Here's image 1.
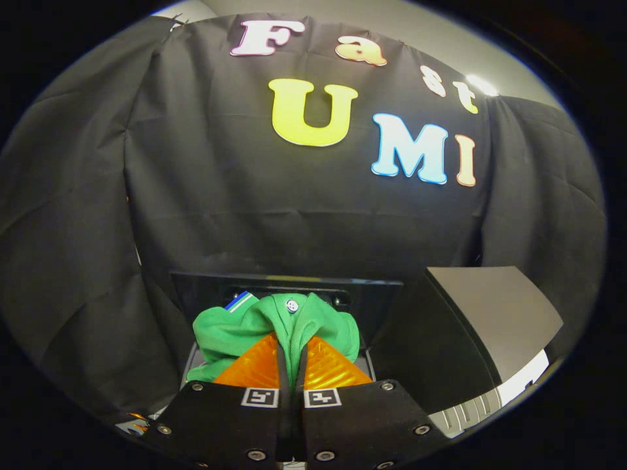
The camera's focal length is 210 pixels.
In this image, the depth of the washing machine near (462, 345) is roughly 224 millimetres.
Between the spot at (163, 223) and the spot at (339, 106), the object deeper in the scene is the spot at (339, 106).
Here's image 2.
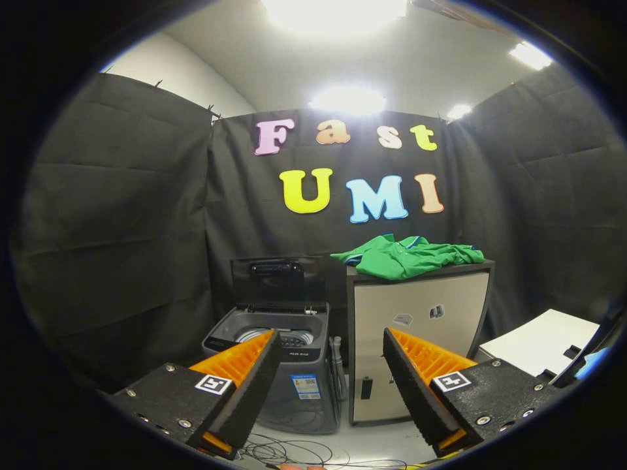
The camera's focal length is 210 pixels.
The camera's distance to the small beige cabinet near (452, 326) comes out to 440 millimetres.
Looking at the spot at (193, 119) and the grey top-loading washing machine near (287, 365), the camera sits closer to the grey top-loading washing machine near (287, 365).
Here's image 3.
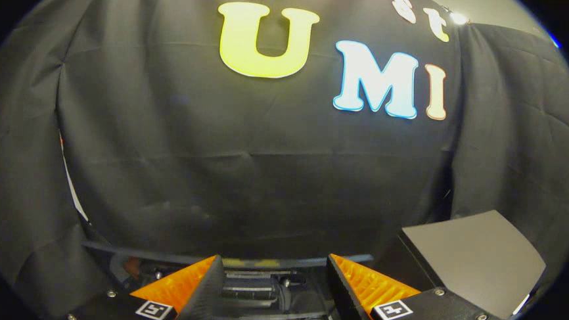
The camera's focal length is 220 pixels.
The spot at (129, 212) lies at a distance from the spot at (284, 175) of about 554 millimetres.
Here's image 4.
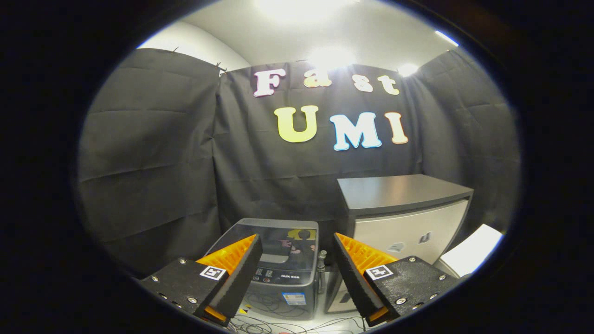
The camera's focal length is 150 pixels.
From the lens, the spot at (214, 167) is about 791 millimetres away.
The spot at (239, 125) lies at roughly 817 millimetres from the camera.
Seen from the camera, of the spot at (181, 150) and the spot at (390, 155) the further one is the spot at (390, 155).
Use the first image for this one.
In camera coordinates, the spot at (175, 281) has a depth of 269 millimetres.
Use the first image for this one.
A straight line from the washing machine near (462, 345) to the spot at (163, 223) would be 844 millimetres long.
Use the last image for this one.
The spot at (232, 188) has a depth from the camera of 784 millimetres.
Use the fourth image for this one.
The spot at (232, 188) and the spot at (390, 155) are 986 millimetres apart.
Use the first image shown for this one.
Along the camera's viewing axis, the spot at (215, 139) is 584 millimetres out.
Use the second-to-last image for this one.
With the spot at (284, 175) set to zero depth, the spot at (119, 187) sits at -238 millimetres.
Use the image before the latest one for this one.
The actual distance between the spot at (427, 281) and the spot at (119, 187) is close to 769 millimetres.
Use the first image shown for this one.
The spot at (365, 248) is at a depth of 900 millimetres.
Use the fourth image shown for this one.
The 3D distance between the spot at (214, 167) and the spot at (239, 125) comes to 326 millimetres.
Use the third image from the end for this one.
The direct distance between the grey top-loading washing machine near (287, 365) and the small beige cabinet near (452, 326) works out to 485 millimetres.
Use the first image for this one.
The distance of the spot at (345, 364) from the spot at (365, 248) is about 837 millimetres.
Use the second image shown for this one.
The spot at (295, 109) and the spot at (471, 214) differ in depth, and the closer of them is the spot at (471, 214).
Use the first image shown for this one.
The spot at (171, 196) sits 575 millimetres from the camera.
